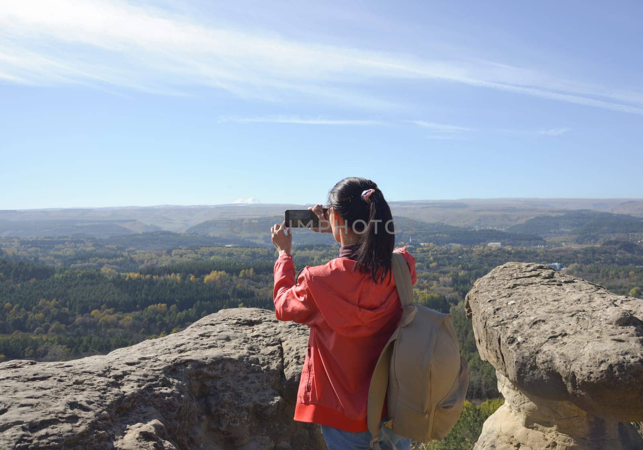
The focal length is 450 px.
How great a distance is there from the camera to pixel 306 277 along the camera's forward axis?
9.78ft

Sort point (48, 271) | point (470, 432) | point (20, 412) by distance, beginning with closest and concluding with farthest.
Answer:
1. point (20, 412)
2. point (470, 432)
3. point (48, 271)

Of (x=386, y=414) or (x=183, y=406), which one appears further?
(x=183, y=406)

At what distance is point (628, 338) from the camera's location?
4.31 m

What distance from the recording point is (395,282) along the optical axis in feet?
10.4

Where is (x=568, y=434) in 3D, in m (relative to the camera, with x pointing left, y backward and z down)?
(-2.98, -5.43, 2.54)

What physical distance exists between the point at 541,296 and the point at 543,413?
4.75ft

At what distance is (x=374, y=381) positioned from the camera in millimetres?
3018

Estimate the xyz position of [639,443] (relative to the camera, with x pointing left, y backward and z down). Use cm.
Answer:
(-377, -531, 259)

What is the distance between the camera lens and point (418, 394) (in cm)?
292

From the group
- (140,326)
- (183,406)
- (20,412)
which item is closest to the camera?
(20,412)

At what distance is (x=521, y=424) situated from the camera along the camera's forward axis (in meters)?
5.94

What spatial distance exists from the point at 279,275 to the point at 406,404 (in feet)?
4.14

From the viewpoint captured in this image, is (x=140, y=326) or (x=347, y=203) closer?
(x=347, y=203)

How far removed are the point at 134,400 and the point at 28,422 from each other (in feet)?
2.99

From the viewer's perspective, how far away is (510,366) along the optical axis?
5371mm

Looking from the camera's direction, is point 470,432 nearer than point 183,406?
No

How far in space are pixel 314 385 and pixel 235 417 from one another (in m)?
1.60

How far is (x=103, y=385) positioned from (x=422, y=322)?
2574mm

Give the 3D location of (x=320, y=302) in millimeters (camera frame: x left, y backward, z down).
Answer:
(7, -2941, 506)

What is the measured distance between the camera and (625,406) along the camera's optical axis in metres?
4.30

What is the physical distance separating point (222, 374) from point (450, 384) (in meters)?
2.47

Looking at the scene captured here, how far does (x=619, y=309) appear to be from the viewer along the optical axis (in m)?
4.70
